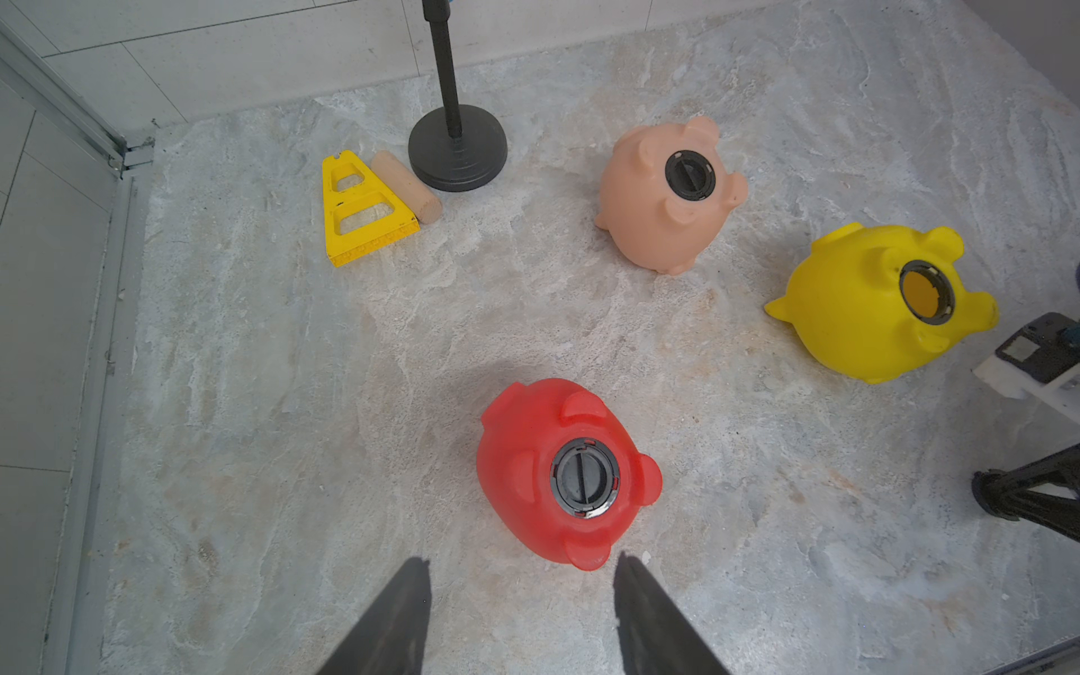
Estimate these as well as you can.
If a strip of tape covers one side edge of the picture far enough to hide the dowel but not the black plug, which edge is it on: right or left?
left
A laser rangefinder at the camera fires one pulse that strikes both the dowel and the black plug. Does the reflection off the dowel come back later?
yes
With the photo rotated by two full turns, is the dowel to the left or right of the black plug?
left
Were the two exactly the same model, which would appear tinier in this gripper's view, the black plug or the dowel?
the dowel
